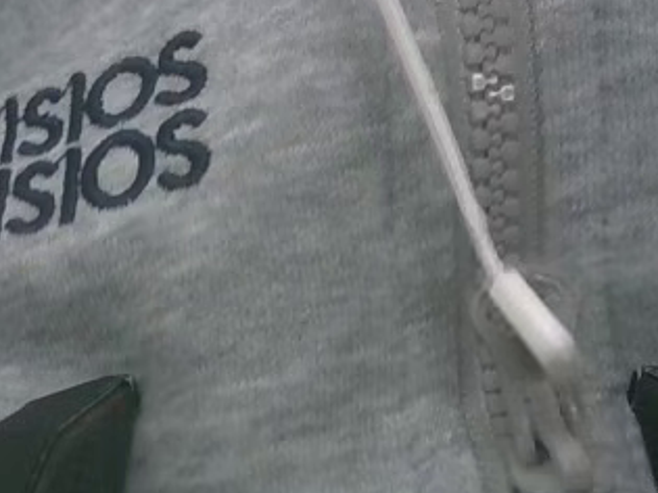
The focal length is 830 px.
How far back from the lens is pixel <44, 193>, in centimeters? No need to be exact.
Pixel <44, 193> sits about 11 centimeters away.

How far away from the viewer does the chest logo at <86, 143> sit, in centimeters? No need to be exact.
Somewhere near 12 centimeters.

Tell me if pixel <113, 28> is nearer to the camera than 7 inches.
yes

